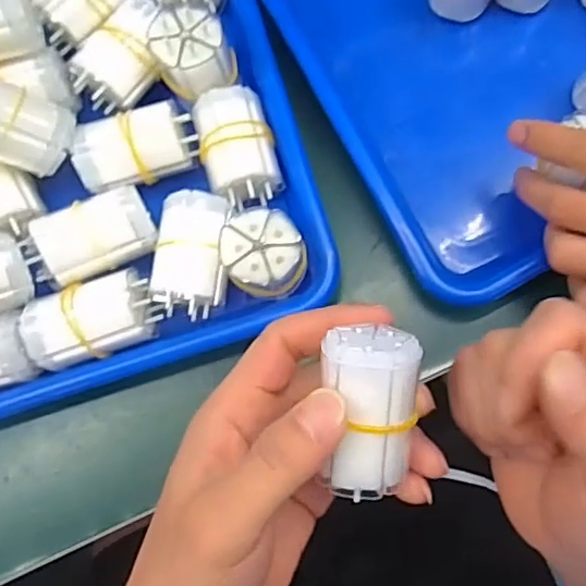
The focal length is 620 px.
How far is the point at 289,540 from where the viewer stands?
28.4 cm

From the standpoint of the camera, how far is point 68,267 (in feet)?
1.10

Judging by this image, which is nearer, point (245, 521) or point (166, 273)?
point (245, 521)

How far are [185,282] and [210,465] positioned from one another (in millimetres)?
119

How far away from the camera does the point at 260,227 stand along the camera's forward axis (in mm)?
310

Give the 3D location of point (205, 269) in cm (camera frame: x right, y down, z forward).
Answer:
(-4.2, -1.3, 33.4)

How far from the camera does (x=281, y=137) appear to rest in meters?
0.36

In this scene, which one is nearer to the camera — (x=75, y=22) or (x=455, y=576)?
(x=75, y=22)

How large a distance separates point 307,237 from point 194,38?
4.67 inches

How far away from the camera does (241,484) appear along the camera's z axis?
219 mm

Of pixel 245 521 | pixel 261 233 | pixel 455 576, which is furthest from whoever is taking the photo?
pixel 455 576

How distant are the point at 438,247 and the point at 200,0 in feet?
0.66

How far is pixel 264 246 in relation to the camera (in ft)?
1.01

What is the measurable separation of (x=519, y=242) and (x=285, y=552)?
20.4 cm

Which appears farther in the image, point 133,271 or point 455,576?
point 455,576

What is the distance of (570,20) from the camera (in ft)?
1.23

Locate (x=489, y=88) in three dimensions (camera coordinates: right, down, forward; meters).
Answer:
(0.126, -0.129, 0.377)

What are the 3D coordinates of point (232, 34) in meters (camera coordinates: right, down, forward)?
(-0.034, -0.159, 0.389)

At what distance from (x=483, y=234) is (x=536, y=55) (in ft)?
0.42

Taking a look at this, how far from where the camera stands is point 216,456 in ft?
0.81

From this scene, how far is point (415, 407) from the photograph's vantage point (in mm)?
248

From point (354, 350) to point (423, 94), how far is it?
21.4cm

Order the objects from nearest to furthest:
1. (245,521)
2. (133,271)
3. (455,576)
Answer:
1. (245,521)
2. (133,271)
3. (455,576)
